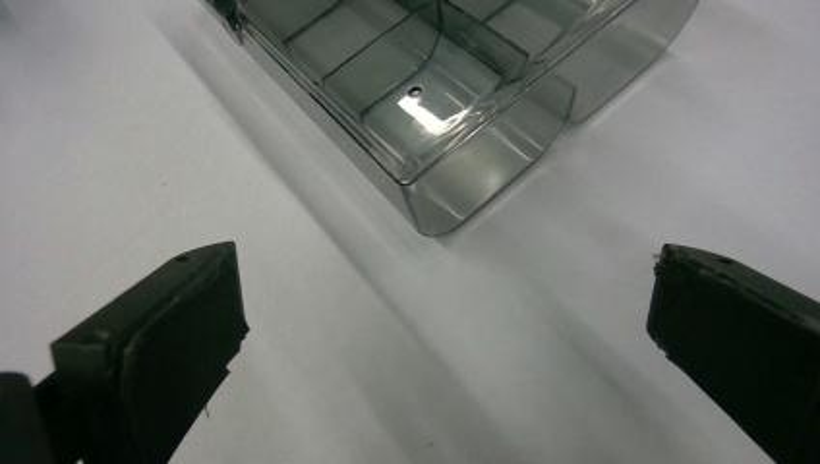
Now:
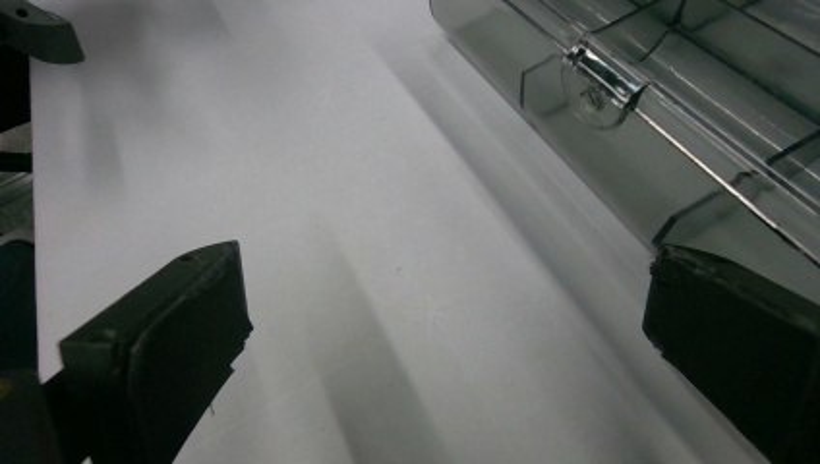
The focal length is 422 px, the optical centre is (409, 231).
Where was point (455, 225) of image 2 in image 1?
[207, 147]
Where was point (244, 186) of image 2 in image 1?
[47, 150]
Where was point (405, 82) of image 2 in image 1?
[176, 46]
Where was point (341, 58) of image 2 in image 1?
[126, 35]
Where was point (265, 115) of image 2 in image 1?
[63, 90]
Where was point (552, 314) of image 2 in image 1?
[268, 193]
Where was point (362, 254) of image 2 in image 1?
[139, 181]
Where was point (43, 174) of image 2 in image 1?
out of view
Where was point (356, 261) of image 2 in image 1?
[135, 188]
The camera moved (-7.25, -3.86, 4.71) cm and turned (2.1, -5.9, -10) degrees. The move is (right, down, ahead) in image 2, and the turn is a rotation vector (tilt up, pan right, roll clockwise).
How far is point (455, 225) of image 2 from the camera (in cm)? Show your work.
Match in image 1: (207, 147)
Lens distortion: small
Corrected for the turn = (207, 147) rotated by (-2.1, 5.9, 10) degrees = (274, 138)
Disparity in x = 274 − 455 = -181 px
Pixels from centre = 274 − 409 = -135 px
Depth = (focal length × move right − pixels from centre × move ahead) / disparity = (422 × (-7.25) − (-135) × 4.71) / (-181) = (-3059.5 − (-635.85)) / (-181) = -2423.65 / (-181) = 13.4 cm
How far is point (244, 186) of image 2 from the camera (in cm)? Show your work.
Match in image 1: (47, 150)
Lens distortion: small
Corrected for the turn = (47, 150) rotated by (-2.1, 5.9, 10) degrees = (135, 118)
Disparity in x = 135 − 244 = -109 px
Pixels from centre = 135 − 409 = -274 px
Depth = (focal length × move right − pixels from centre × move ahead) / disparity = (422 × (-7.25) − (-274) × 4.71) / (-109) = (-3059.5 − (-1290.54)) / (-109) = -1768.96 / (-109) = 16.2 cm
